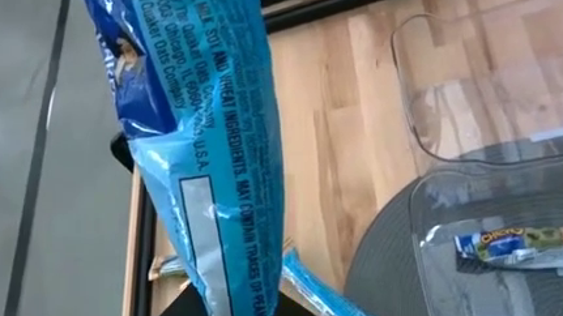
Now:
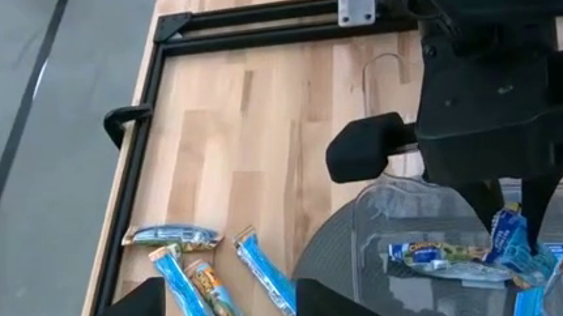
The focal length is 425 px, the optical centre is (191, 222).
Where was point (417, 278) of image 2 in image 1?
[497, 273]
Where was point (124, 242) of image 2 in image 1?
[152, 275]
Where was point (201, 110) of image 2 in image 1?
hidden
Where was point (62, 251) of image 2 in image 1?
[98, 277]
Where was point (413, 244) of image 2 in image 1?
[486, 234]
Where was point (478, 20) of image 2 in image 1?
moved
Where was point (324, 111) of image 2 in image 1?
[349, 94]
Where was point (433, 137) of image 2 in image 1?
moved
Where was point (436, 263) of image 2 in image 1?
[520, 253]
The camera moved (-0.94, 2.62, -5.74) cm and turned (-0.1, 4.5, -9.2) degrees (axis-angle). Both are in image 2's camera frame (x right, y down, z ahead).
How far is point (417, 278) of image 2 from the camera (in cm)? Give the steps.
Match in image 1: (497, 273)
Lens distortion: small
Corrected for the turn = (497, 273) rotated by (0.1, -4.5, 9.2) degrees = (438, 313)
Shift in y = 313 - 278 = 35 px
Pixels from centre = 313 - 222 = 91 px
Depth = (focal length * move down - pixels from centre * move ahead) / shift = (425 * 2.62 - 91 * (-5.74)) / 35 = (1113.5 - (-522.34)) / 35 = 1635.84 / 35 = 46.7 cm
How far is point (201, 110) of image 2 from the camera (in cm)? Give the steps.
Match in image 1: hidden, so can't triangulate
Estimated depth: about 64.9 cm
